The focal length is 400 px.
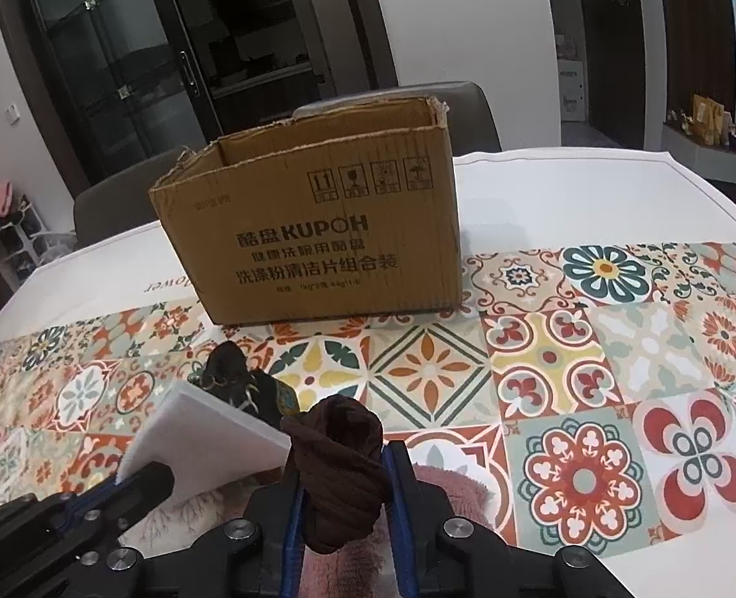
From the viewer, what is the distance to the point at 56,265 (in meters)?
0.716

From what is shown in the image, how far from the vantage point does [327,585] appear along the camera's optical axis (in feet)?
0.336

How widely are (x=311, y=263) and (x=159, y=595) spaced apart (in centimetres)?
26.5

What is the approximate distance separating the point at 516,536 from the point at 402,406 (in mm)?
116

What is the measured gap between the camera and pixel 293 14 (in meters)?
2.793

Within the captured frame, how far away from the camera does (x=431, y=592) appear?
58 millimetres

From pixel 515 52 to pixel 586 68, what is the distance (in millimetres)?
2370

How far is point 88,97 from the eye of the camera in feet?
4.249

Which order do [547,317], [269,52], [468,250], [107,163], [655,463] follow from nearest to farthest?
[655,463]
[547,317]
[468,250]
[107,163]
[269,52]

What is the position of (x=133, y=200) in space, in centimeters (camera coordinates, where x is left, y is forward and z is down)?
(49.2, 71.8, -22.6)

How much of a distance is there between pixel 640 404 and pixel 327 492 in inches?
9.22

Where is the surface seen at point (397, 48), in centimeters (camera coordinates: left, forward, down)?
(-10.9, 115.9, -86.6)

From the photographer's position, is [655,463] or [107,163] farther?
[107,163]

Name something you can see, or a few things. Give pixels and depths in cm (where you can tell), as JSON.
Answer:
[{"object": "table", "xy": [538, 202], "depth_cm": 44.2}, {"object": "white cloth", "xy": [726, 581]}, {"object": "dark brown bundled sock", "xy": [340, 473], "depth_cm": 10.0}]

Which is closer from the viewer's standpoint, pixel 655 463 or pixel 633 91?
pixel 655 463

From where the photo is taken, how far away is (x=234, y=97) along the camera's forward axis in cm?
300.1

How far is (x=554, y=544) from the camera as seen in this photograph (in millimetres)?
166

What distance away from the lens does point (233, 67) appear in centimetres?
307.8
